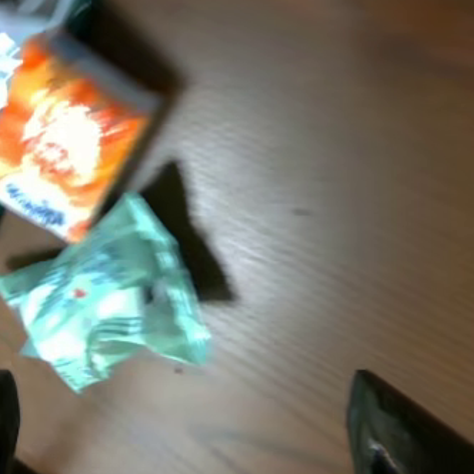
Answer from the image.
1. Along the gripper's forward direction, how far do the fingertips have left to the small orange packet @ (76, 114)?
[A] 150 mm
[B] 103 mm
B
2. In the wrist cam view, is the small orange packet @ (76, 114) up or down from where the gripper points, and by how much?
[A] down by 43 mm
[B] up by 43 mm
B
3. What is the Euclidean distance from the gripper fingertips to the green packet @ (104, 303)?
[A] 75 mm
[B] 120 mm
B
4. Where does the small orange packet @ (76, 114) sit laterally compared with the fingertips?
[A] left by 38 mm
[B] right by 38 mm
A
